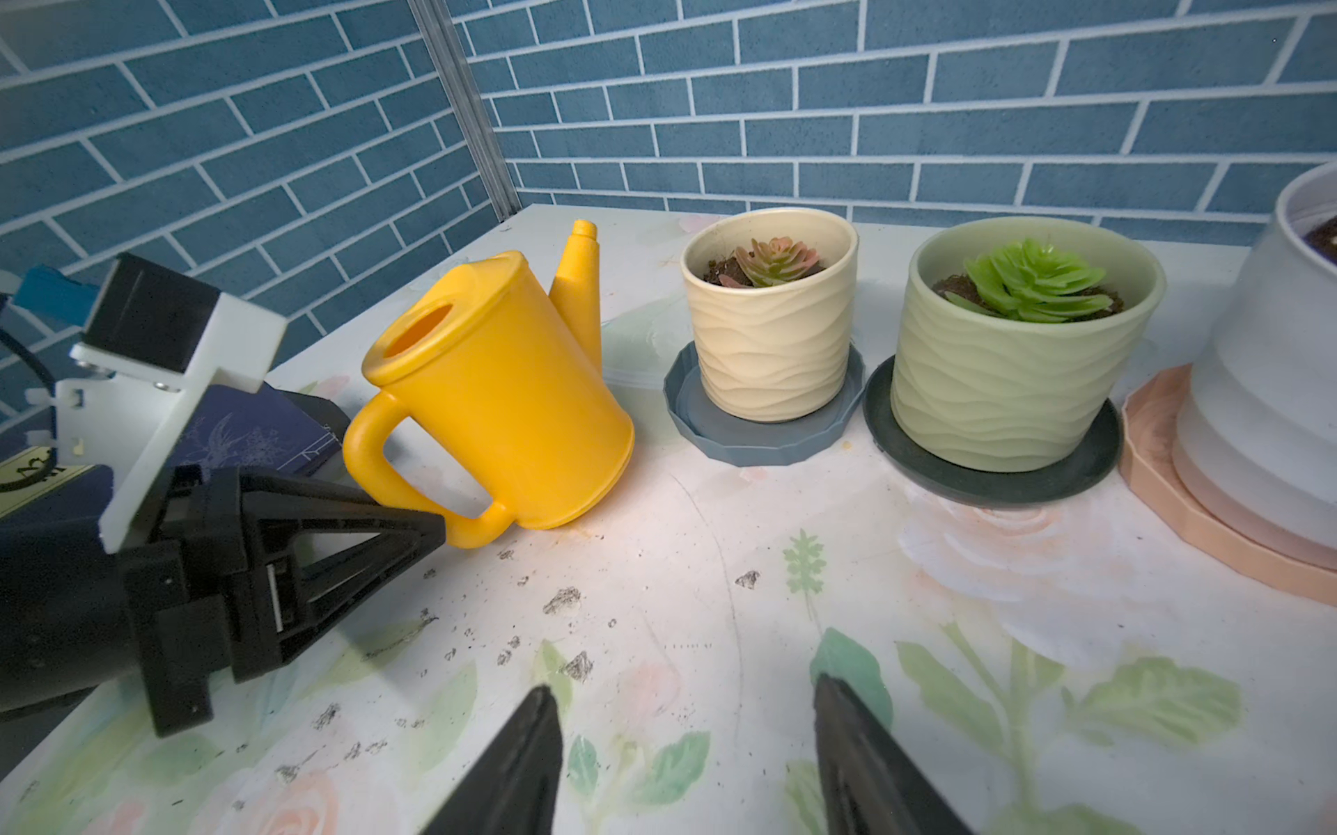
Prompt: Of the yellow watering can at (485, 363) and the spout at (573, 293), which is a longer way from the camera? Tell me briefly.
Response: The spout, I'd say.

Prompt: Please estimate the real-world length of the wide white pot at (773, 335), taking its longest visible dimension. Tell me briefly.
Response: 13.3 centimeters.

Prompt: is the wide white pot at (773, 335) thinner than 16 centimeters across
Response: yes

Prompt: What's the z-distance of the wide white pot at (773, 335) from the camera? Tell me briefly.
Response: The depth is 26.9 centimeters.

